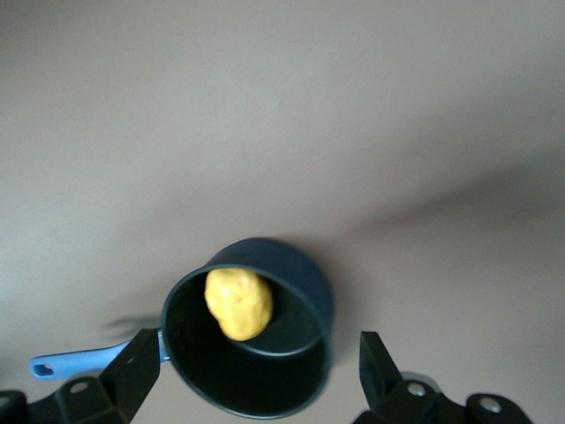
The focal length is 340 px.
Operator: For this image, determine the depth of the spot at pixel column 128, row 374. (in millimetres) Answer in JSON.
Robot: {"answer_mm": 120}
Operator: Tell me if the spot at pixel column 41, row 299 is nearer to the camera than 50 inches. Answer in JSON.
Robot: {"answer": true}
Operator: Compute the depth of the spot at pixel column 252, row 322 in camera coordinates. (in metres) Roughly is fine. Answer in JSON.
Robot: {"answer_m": 0.35}
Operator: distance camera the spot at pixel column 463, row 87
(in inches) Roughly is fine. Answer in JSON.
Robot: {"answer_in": 12}
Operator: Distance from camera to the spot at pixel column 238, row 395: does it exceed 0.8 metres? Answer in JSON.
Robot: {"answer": false}
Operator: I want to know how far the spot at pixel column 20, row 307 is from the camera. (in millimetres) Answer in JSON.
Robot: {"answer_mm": 501}
